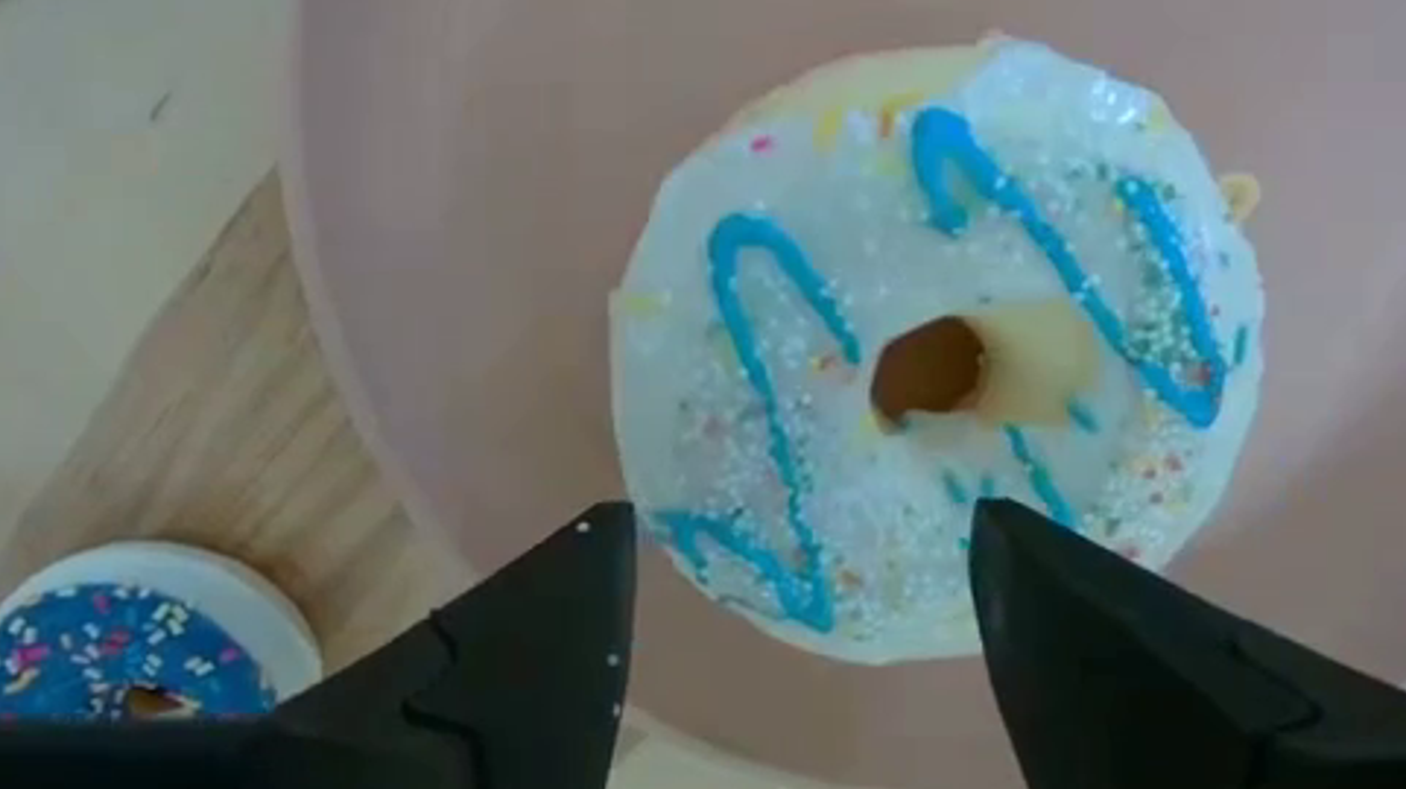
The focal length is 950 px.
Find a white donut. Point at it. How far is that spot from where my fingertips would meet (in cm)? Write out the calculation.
Where the fingertips would meet: pixel (813, 550), depth ~ 11.0 cm
White donut: pixel (963, 194), depth ~ 10.1 cm
Ahead = object depth - fingertip depth = 10.1 - 11.0 = -0.9 cm
Right of the fingertips ~ 1.5 cm
Down from the fingertips ~ -3.9 cm
Straight-line distance = sqrt(ahead**2 + right**2 + down**2) = sqrt((-0.9)**2 + 1.5**2 + (-3.9)**2) = 4.3 cm
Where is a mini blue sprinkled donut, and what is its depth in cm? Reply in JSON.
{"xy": [97, 638], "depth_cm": 14.0}
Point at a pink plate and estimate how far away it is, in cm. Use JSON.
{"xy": [1378, 4], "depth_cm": 12.8}
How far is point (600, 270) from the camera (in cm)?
13.0
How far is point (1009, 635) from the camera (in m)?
0.094
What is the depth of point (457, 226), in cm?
11.8
